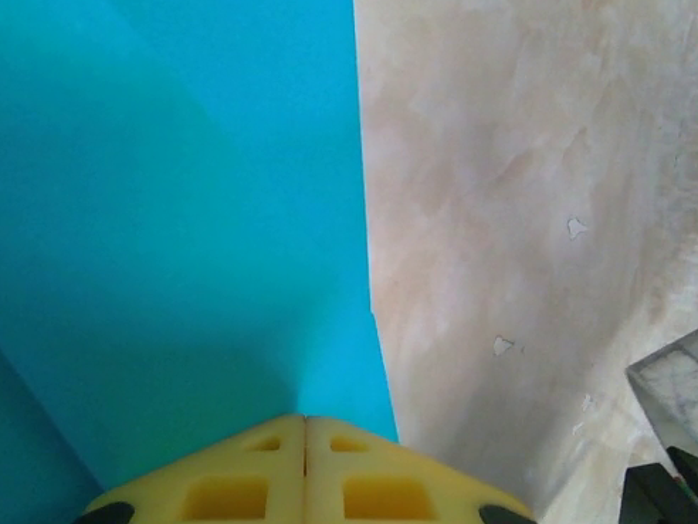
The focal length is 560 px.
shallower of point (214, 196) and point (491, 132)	Point (214, 196).
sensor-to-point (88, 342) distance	2.5 in.
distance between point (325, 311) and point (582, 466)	6.8 in.
